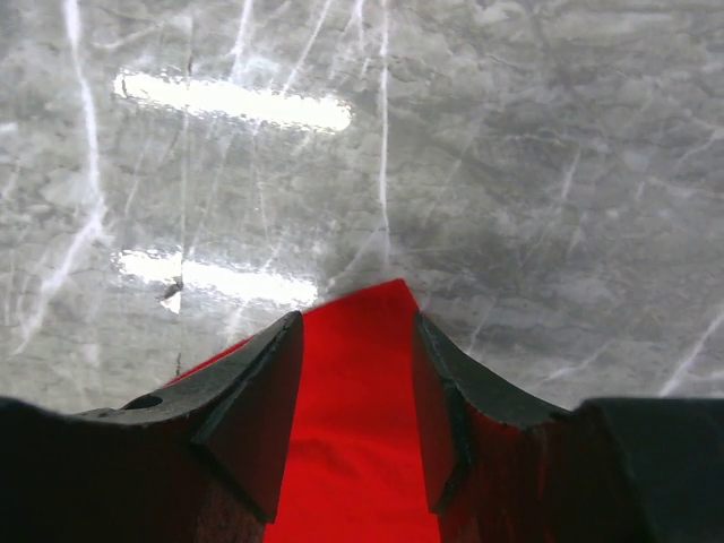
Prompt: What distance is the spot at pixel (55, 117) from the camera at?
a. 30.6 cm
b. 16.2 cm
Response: b

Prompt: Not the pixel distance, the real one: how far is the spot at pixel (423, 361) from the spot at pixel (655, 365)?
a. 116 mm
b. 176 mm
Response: a

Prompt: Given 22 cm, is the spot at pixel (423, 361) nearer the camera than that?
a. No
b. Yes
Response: b

